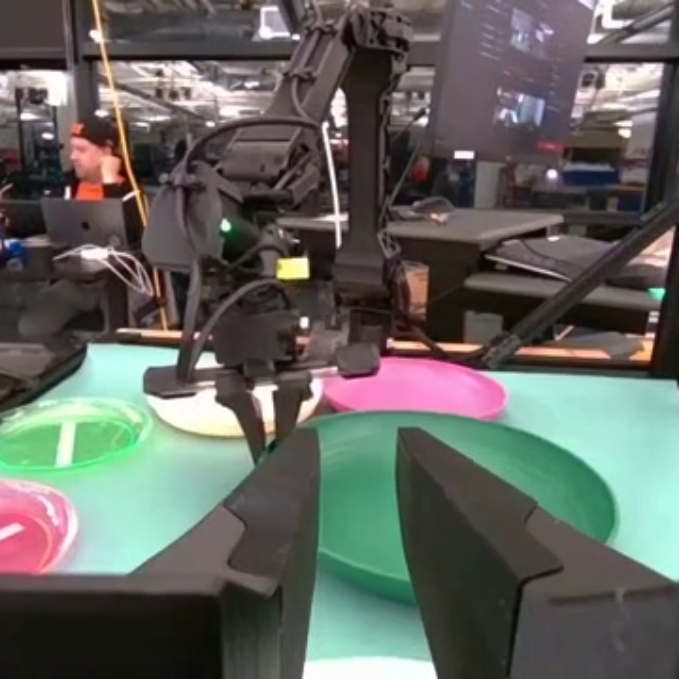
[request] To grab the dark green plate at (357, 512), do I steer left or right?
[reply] Right.
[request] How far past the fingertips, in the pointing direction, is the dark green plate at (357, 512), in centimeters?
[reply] ~28.1 cm.
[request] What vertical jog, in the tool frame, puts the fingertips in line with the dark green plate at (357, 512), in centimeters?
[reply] Down by 21.1 cm.
